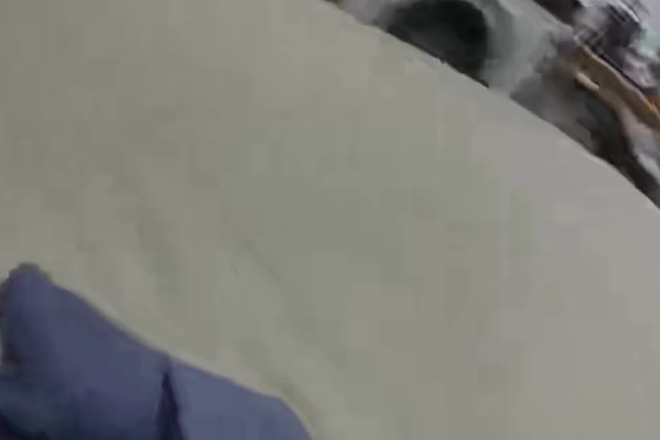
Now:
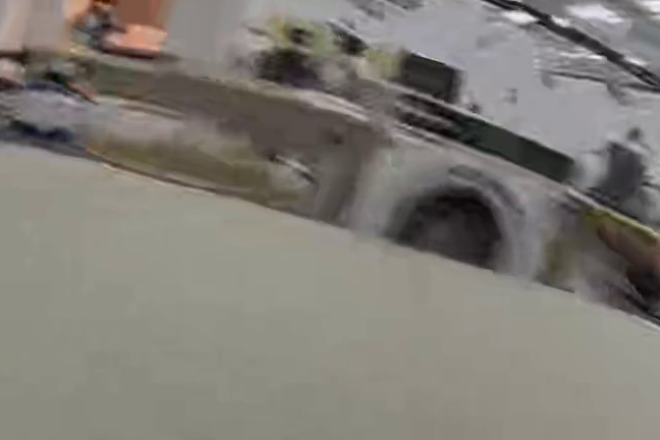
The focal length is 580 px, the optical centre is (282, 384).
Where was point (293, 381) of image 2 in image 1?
[291, 136]
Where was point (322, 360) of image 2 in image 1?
[318, 122]
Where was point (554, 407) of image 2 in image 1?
[530, 223]
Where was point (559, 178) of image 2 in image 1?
[563, 18]
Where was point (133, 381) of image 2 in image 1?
[130, 108]
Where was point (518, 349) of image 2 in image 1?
[501, 162]
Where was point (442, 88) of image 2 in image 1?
out of view
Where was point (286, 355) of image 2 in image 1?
[284, 111]
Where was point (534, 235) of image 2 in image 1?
[525, 64]
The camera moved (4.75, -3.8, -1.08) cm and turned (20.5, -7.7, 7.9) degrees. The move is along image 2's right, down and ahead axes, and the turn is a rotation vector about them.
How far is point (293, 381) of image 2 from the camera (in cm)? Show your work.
Same point in image 1: (291, 136)
Lens distortion: too large to triangulate
Depth by eye ≈ 53.9 cm
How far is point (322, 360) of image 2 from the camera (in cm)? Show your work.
Same point in image 1: (318, 122)
Lens distortion: too large to triangulate
Depth by eye ≈ 59.3 cm
